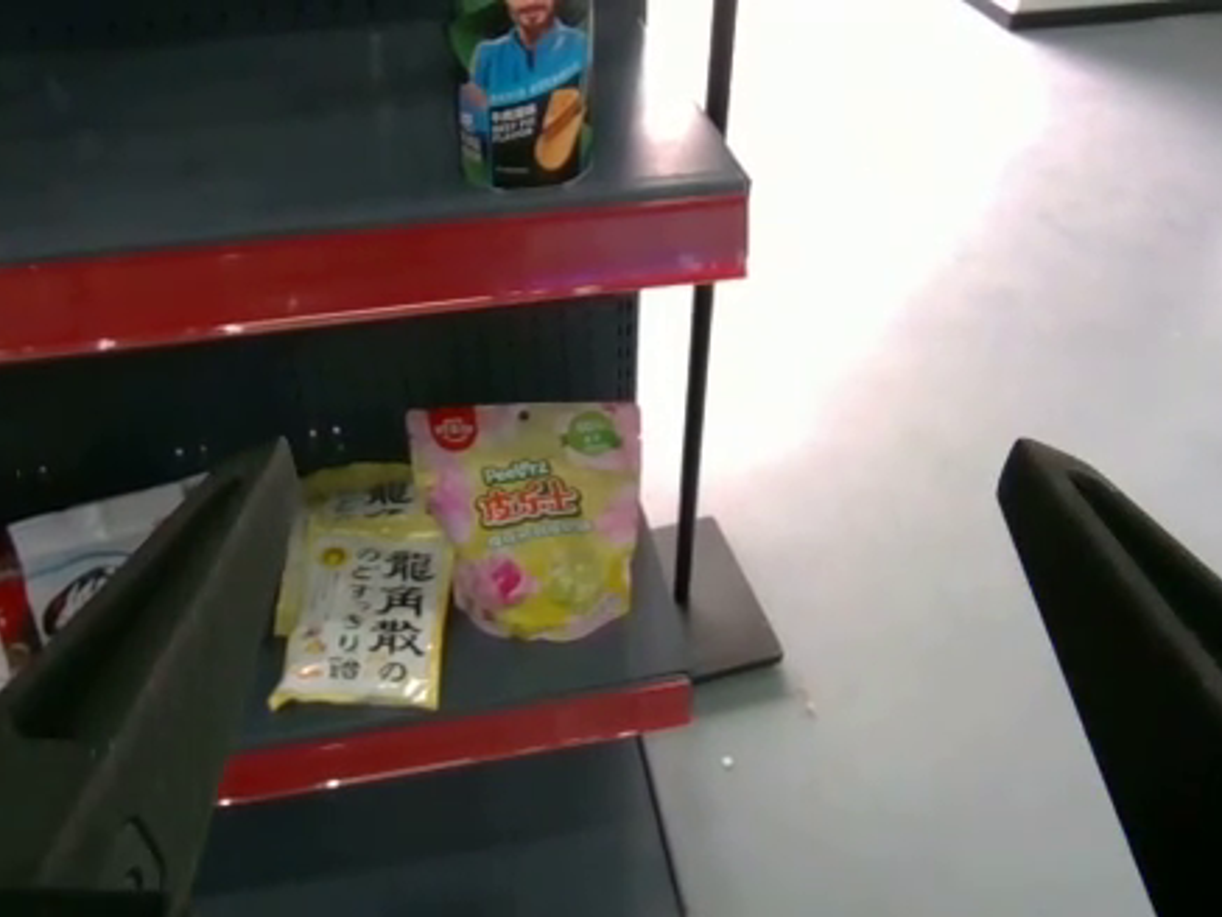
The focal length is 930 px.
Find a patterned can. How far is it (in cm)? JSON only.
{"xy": [529, 82], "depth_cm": 39.7}
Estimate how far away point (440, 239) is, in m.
0.418
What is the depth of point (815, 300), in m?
2.085
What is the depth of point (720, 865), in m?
1.186
